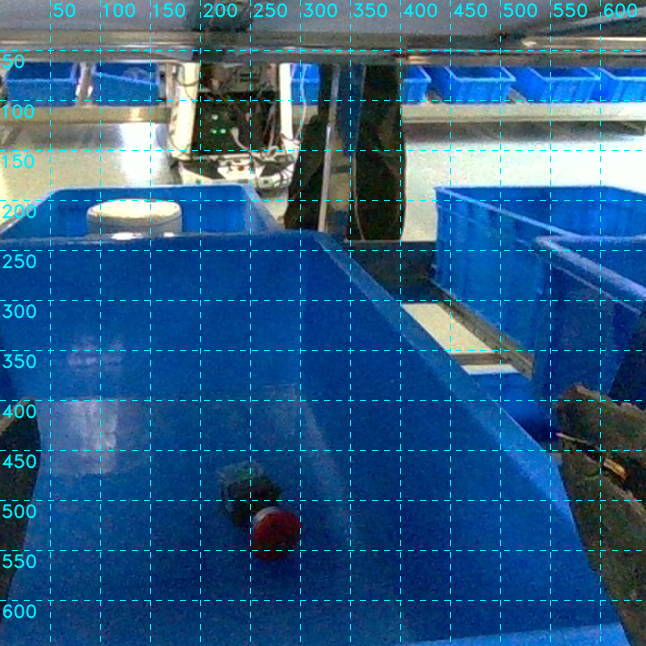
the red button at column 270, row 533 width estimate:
3.5 centimeters
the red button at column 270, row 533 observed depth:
42.9 centimeters
